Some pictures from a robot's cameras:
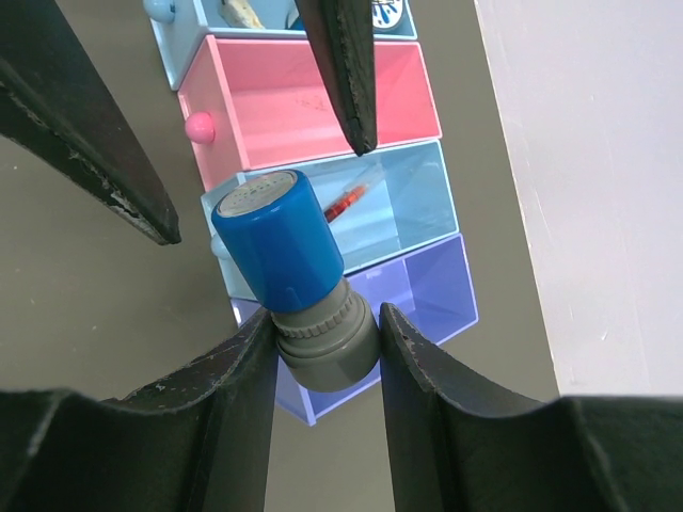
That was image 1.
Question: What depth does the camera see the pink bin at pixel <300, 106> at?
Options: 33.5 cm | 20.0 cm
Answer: 33.5 cm

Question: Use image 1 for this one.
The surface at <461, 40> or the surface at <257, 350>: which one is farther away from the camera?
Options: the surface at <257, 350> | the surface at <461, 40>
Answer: the surface at <461, 40>

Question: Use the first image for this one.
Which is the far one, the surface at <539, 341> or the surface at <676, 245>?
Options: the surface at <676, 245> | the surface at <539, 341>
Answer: the surface at <539, 341>

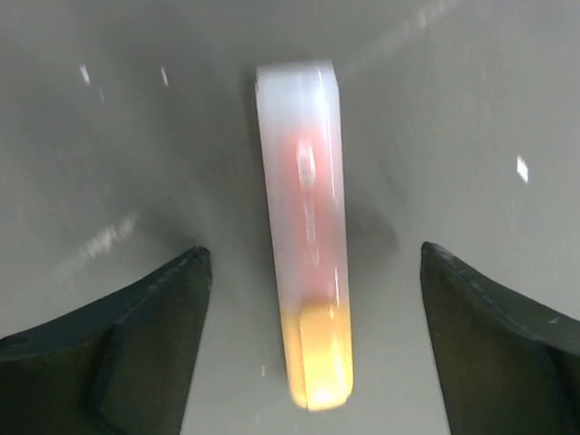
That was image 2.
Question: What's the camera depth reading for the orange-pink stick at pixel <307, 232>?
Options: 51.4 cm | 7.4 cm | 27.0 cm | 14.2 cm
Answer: 14.2 cm

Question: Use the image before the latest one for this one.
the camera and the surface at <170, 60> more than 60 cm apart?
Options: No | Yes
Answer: No

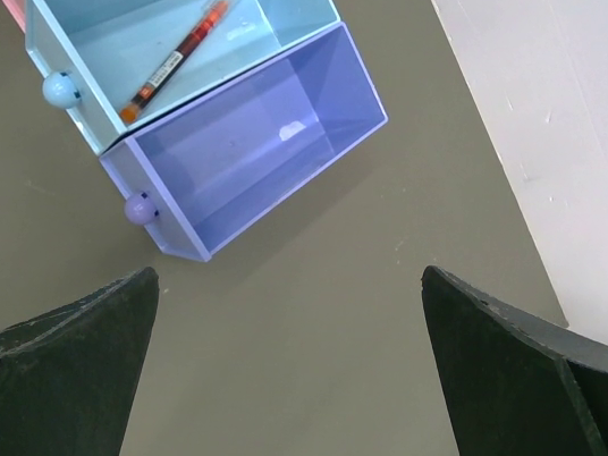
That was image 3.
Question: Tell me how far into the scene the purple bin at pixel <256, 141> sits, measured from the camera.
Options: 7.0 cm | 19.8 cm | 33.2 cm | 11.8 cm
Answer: 33.2 cm

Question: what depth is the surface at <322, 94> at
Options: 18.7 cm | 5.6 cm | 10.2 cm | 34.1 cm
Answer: 34.1 cm

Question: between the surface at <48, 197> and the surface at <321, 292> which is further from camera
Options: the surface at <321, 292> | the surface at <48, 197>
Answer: the surface at <321, 292>

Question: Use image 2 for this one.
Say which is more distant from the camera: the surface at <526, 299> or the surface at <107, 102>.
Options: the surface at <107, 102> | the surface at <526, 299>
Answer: the surface at <107, 102>

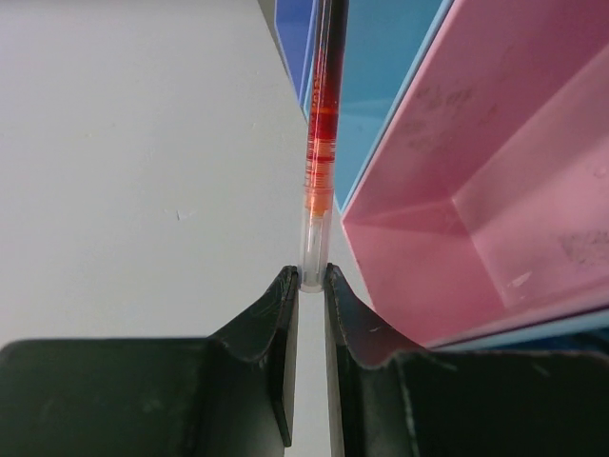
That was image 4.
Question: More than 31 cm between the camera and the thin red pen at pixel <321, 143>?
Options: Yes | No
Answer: No

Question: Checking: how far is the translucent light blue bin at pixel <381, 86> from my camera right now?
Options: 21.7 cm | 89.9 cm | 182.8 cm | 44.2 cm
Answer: 21.7 cm

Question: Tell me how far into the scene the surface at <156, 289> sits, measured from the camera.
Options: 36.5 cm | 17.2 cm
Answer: 36.5 cm

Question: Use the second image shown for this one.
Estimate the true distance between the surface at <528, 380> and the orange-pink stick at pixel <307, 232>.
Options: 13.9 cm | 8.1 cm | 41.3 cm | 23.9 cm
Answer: 8.1 cm

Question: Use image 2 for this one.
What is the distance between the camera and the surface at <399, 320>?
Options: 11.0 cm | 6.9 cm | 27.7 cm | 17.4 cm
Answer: 17.4 cm

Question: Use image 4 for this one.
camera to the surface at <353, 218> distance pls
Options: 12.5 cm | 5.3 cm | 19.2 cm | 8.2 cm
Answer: 19.2 cm

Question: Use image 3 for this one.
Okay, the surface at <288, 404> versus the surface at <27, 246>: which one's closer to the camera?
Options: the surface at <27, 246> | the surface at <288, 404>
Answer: the surface at <27, 246>

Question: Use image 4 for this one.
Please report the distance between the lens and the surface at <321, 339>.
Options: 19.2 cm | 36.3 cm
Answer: 36.3 cm

